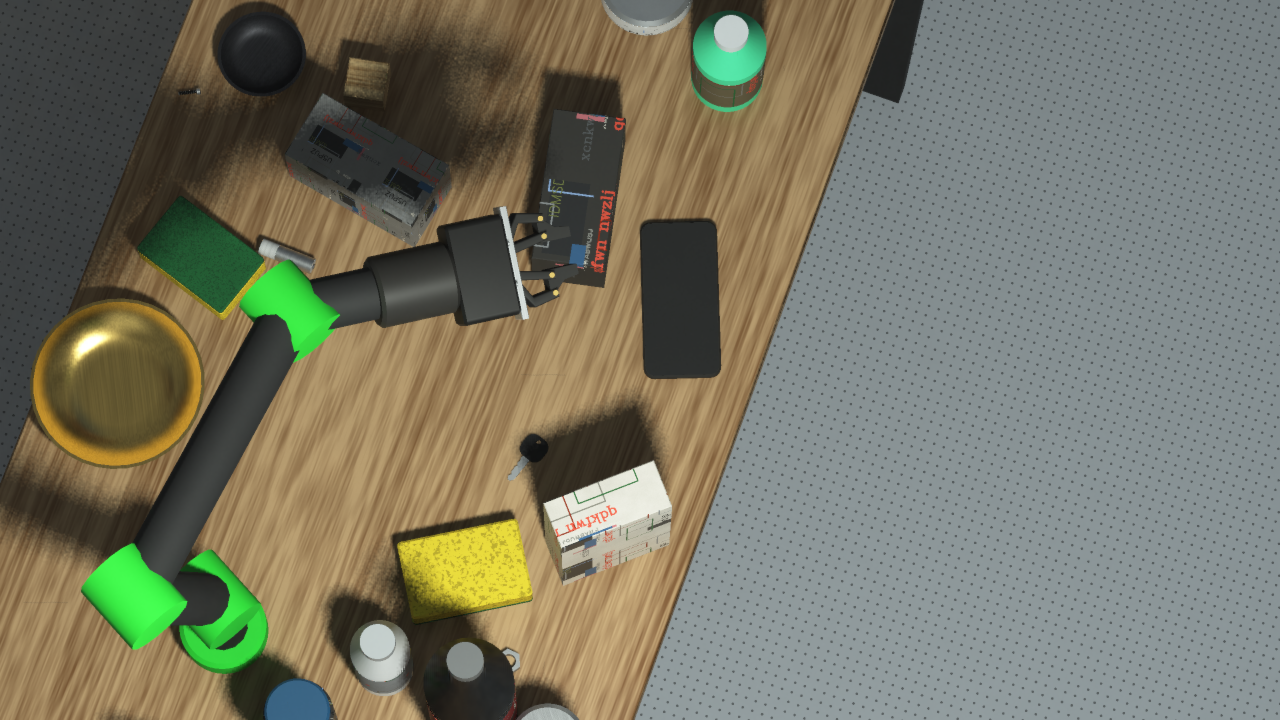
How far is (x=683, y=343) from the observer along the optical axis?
428.7 centimetres

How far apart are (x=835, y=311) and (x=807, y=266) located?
5.6 centimetres

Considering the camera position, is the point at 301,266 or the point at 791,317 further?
the point at 791,317

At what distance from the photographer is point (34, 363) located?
4257mm

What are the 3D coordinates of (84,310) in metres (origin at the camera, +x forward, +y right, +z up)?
(4.269, -0.490, 0.044)

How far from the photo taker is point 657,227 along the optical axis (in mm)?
4311

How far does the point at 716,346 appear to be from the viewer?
14.065 ft

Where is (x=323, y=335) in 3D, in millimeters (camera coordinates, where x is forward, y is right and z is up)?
(3968, -259, 20)

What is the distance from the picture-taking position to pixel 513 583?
4212mm

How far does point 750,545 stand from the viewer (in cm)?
498.1

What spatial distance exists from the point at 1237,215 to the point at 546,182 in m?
1.078

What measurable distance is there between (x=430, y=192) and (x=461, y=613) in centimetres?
37.0

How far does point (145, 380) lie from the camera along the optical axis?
168.50 inches

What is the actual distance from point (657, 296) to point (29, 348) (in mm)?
973

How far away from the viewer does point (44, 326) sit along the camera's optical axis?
5.026m

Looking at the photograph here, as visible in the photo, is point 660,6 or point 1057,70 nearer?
point 660,6

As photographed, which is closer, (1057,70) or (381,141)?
(381,141)

